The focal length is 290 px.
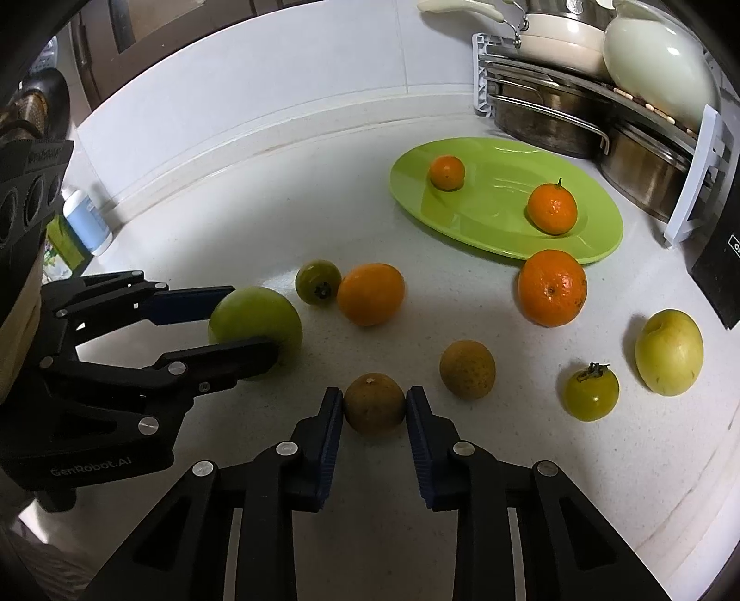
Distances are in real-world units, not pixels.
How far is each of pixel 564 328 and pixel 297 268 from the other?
0.608 ft

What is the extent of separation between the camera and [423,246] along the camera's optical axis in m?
0.199

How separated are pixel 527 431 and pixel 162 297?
7.76 inches

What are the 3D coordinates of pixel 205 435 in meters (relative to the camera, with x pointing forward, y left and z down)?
(0.134, 0.098, 0.068)

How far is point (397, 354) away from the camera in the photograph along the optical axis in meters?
0.151

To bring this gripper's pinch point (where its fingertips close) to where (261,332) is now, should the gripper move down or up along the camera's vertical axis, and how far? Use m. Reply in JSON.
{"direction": "up", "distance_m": 0.030}

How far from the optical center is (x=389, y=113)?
0.389m

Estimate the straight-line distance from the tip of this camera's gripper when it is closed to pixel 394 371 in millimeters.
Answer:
21

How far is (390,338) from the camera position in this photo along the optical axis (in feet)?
0.519

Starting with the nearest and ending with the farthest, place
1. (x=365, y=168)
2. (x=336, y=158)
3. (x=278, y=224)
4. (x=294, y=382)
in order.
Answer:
(x=294, y=382) < (x=278, y=224) < (x=365, y=168) < (x=336, y=158)

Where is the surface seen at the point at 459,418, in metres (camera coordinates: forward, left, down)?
(0.126, -0.041, 0.048)

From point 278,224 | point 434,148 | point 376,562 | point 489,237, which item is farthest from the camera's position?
point 434,148

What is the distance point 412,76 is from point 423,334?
462mm

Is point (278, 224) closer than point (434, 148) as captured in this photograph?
Yes

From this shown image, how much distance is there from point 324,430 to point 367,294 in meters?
0.077

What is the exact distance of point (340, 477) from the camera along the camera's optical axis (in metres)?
0.117

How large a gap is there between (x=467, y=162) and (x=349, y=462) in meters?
0.297

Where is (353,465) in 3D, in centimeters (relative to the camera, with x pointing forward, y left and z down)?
(12.0, 1.0, 6.8)

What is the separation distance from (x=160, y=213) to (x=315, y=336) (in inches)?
15.70

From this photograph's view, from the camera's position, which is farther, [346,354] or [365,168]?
[365,168]

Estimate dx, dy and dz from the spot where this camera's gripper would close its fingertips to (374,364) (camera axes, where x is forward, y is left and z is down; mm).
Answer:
(20, 1, -12)

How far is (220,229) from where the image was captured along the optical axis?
260mm

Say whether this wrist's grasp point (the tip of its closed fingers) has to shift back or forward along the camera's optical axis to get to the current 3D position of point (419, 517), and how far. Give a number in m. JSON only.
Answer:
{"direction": "back", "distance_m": 0.027}

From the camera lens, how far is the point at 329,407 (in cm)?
10.2

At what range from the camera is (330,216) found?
0.777 ft

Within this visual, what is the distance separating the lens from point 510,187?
23.1 cm

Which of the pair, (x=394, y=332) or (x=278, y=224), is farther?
(x=278, y=224)
